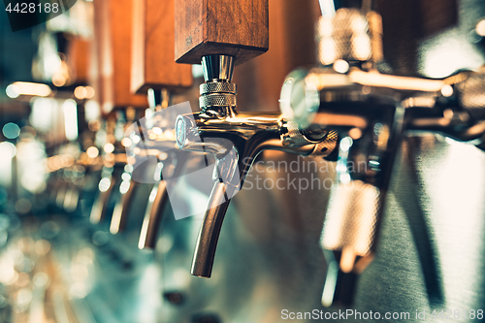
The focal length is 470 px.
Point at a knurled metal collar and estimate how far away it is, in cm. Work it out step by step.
Pixel: (217, 87)
Opposite edges: (200, 87), (236, 87)
Apparent size = 236 - 200 = 36 px
Physical size ≈ 2.6 cm
Distance from the camera = focal length * physical size / apparent size = 470 * 2.6 / 36 = 33.9 cm
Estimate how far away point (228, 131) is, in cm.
33.1
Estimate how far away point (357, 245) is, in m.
0.226
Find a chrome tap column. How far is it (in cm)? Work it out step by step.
Pixel: (234, 146)
Opposite edges: (209, 276), (232, 59)
Apparent size = sqrt((232 - 209)^2 + (276 - 59)^2) = 218 px
Physical size ≈ 15.3 cm
Distance from the camera = focal length * physical size / apparent size = 470 * 15.3 / 218 = 33.0 cm
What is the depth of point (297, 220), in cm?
45.7
